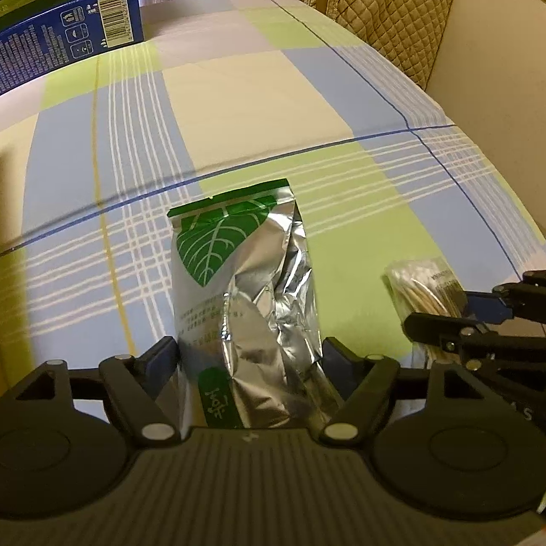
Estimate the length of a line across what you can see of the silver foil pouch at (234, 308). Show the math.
True size ≈ 6.7 cm
Endpoints: (174, 312), (314, 304)
Apparent size = √((314 − 174)² + (312 − 304)²) = 140 px
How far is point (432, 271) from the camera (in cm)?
16.4
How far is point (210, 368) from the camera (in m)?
0.12
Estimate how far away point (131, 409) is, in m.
0.07
